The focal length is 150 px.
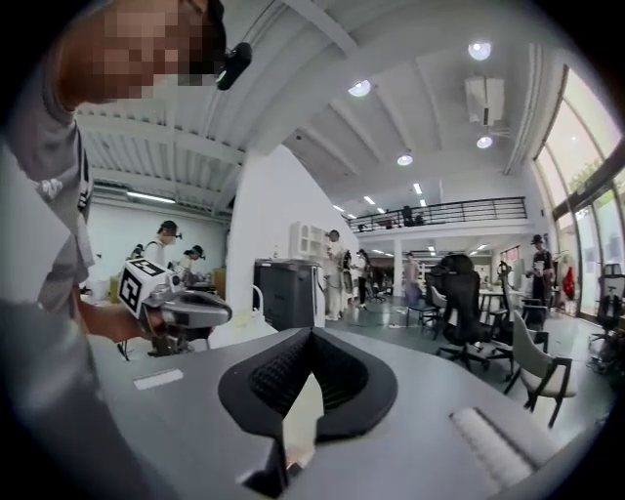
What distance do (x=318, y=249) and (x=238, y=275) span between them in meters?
2.11

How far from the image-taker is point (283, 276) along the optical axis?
1.40 metres

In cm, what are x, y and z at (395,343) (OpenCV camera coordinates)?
(118.9, 127.7, 176.1)

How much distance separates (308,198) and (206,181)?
7.443ft

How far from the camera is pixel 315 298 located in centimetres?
158.9

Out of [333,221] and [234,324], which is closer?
[234,324]

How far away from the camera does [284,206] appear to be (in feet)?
9.28

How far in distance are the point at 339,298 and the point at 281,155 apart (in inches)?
127.30

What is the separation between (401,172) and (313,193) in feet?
16.74

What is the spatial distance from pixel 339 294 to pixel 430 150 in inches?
270.29

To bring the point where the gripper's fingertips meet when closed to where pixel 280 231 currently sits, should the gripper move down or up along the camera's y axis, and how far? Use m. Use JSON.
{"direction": "up", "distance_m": 0.472}

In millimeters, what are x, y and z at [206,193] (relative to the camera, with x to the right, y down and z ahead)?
(-2475, -1404, 2873)

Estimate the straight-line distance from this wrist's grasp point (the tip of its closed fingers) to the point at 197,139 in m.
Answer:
2.54

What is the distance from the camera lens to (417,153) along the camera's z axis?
478.7 centimetres

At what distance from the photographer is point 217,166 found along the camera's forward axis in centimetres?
208.4

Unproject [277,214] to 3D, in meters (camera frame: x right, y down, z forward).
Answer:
(-0.658, -0.747, 2.692)

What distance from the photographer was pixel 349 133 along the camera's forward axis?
467.0 centimetres

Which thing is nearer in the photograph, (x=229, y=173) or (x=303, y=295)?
(x=303, y=295)

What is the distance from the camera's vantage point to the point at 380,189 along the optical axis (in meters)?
6.52

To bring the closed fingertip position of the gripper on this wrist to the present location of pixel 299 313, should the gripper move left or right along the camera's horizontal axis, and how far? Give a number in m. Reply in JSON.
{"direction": "left", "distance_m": 0.124}

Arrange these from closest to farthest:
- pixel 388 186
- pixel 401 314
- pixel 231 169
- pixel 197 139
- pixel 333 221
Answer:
pixel 197 139 < pixel 231 169 < pixel 401 314 < pixel 333 221 < pixel 388 186

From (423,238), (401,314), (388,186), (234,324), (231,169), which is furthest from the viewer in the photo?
(388,186)

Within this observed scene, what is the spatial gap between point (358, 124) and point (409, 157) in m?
2.21

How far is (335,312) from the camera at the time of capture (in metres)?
2.72

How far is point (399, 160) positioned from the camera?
13.846 ft

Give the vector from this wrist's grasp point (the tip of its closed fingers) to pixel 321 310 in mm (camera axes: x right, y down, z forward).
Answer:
(112, 601, 1551)
